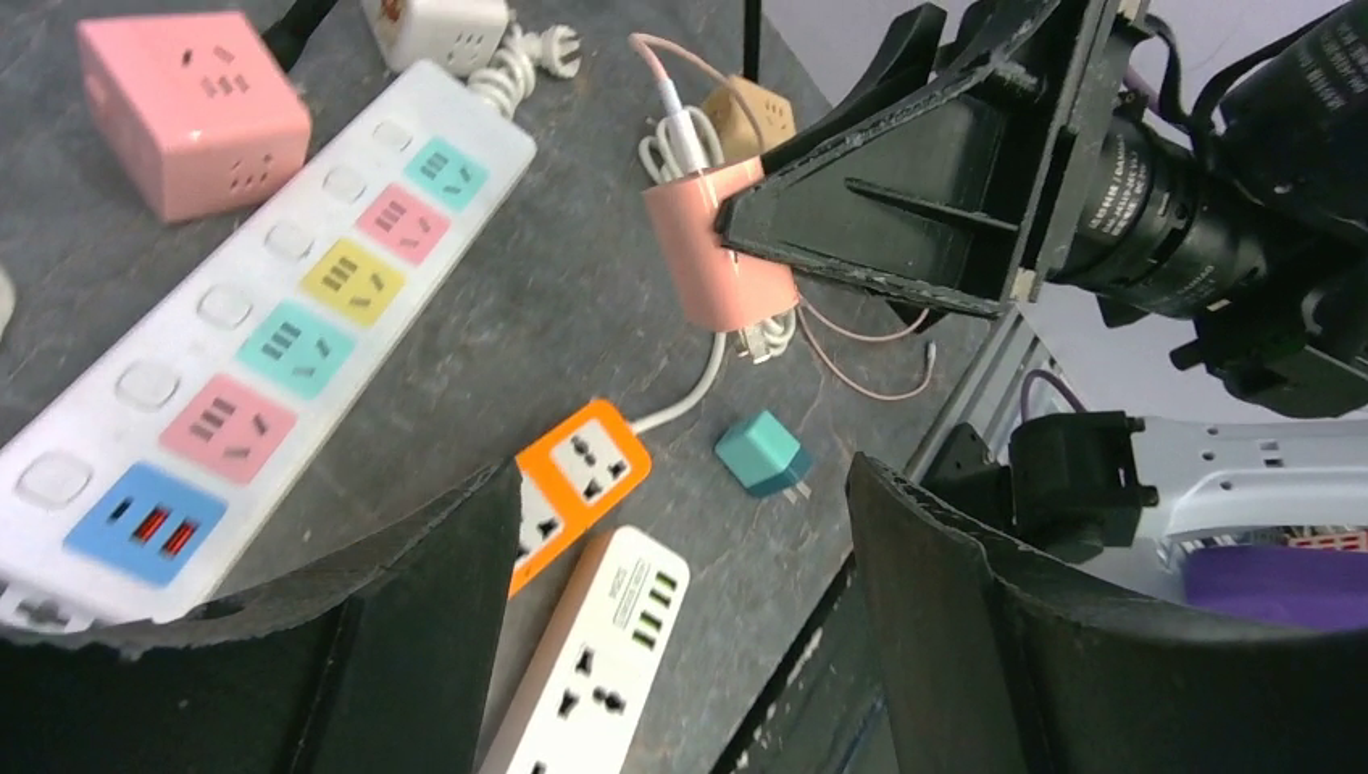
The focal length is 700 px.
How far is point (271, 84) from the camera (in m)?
0.294
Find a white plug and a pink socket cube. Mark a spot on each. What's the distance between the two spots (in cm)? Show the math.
White plug: at (567, 729), depth ≈ 29.9 cm
Pink socket cube: at (197, 108), depth ≈ 27.3 cm
Difference across the image ≈ 29.4 cm
Depth difference = 29.9 − 27.3 = 2.6 cm
Distance = √(difference across the image² + depth difference²) = √(29.4² + 2.6²) = 29.5 cm
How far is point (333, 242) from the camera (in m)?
0.316
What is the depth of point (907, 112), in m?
0.182
